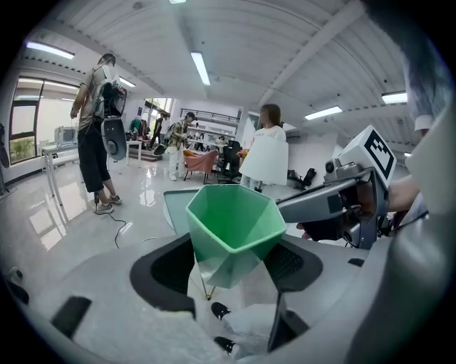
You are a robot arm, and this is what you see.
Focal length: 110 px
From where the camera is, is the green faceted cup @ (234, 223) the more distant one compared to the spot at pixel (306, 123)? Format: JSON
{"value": false}

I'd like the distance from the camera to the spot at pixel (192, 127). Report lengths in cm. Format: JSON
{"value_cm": 333.3}

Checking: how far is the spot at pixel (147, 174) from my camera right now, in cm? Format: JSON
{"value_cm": 228.6}

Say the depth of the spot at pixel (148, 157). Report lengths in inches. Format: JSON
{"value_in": 137.4}

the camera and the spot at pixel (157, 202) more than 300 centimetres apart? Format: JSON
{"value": false}

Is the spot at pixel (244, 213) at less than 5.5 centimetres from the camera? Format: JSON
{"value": false}

